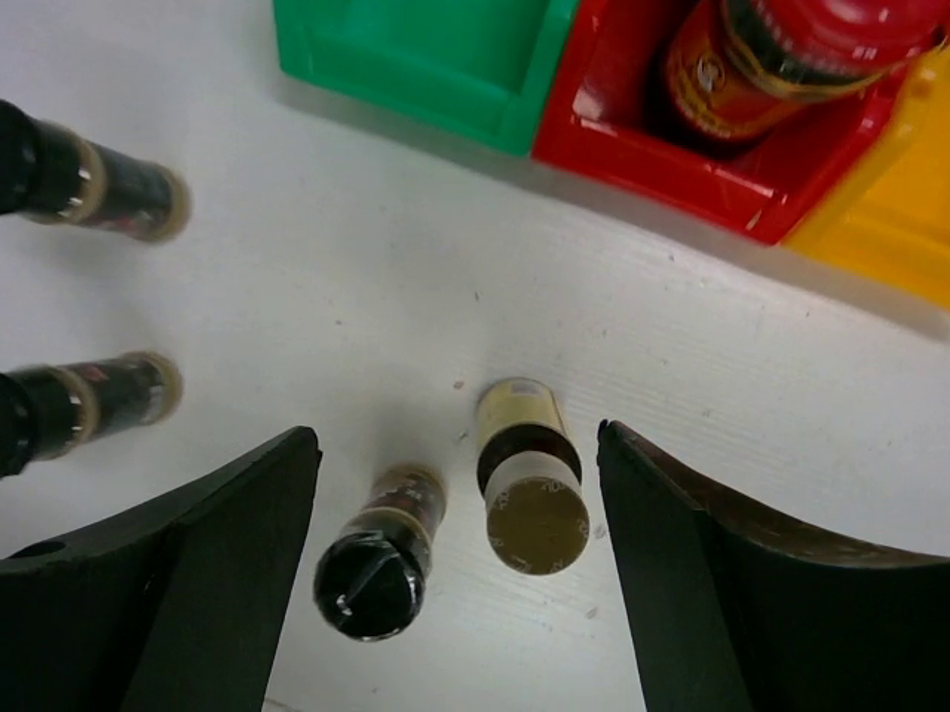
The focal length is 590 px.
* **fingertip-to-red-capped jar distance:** 14.8 cm.
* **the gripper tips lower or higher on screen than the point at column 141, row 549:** Higher.
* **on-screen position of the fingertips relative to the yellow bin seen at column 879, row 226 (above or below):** Below.
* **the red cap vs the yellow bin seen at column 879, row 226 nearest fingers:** The red cap.
